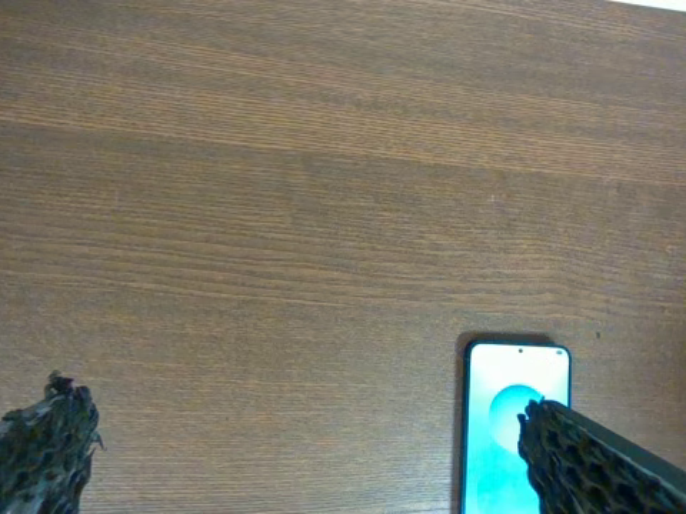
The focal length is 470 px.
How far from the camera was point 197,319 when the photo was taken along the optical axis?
300 millimetres

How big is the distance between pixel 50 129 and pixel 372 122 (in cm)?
21.9

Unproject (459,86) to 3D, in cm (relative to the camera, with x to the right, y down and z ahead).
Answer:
(8.7, -12.8, 35.4)

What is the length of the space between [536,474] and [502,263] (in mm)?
263

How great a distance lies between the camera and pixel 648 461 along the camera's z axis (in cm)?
7.3

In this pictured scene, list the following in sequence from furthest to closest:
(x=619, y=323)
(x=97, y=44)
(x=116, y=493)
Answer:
(x=619, y=323) > (x=97, y=44) > (x=116, y=493)

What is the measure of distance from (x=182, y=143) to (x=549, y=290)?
0.28 m

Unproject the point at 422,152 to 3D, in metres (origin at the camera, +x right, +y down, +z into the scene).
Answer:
(0.057, -0.077, 0.342)

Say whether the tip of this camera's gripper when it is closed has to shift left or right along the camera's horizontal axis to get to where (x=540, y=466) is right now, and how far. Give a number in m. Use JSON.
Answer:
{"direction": "right", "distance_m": 0.046}

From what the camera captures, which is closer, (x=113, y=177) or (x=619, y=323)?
(x=113, y=177)

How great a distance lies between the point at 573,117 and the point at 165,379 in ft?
1.17

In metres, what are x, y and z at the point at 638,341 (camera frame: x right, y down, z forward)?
(0.221, 0.064, 0.358)

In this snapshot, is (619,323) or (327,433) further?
(619,323)

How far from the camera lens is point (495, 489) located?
31.9cm

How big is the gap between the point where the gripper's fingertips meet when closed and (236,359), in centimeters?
21.9

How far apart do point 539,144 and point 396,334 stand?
18.3 cm

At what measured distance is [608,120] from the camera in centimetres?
37.4

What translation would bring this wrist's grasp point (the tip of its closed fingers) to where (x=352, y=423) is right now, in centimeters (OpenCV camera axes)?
(1.2, 7.8, 21.7)

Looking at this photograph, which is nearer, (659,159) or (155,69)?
(155,69)

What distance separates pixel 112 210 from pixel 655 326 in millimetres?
403

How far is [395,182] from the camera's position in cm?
33.6

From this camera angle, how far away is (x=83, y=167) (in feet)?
0.97

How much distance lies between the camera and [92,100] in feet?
0.99

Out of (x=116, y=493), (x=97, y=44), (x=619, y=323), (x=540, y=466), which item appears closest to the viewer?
(x=540, y=466)

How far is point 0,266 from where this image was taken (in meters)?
0.28

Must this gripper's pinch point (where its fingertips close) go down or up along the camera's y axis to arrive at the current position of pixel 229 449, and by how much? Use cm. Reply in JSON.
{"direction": "down", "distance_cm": 9.0}

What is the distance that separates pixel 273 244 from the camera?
315 millimetres
